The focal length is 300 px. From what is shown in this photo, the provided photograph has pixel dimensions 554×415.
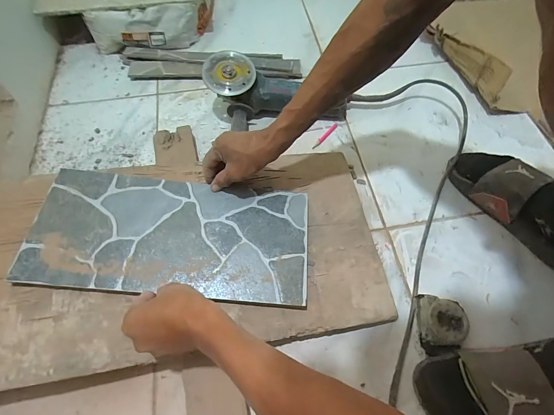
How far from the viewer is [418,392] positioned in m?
0.393

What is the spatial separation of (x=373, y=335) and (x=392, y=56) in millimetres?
386

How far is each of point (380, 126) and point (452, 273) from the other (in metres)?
0.324

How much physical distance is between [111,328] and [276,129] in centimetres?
33.9

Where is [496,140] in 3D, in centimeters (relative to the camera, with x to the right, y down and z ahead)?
(46.0, -14.0, 62.2)

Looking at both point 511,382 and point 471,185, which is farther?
point 471,185

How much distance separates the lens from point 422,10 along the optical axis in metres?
0.310

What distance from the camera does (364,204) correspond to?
562mm

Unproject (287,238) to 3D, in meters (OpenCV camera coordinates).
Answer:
(0.015, 0.047, 0.454)

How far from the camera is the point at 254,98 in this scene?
0.578m

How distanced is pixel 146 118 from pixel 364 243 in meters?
0.509

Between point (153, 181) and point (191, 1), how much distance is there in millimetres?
460

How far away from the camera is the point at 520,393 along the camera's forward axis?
35.1cm

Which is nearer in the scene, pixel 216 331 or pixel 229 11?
pixel 216 331

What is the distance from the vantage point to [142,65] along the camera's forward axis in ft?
2.268

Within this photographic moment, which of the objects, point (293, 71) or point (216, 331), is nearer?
point (216, 331)

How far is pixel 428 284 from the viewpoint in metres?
0.476

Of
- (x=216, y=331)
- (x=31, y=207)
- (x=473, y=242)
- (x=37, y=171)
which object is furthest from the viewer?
(x=37, y=171)

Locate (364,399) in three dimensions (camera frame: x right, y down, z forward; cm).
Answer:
(6.6, 14.4, 22.2)

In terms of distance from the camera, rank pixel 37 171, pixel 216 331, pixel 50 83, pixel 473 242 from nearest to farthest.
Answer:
pixel 216 331 < pixel 473 242 < pixel 37 171 < pixel 50 83

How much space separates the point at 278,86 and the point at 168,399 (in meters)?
0.561

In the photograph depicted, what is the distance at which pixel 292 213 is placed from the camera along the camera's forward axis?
1.556 ft

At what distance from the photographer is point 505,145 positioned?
0.625 metres
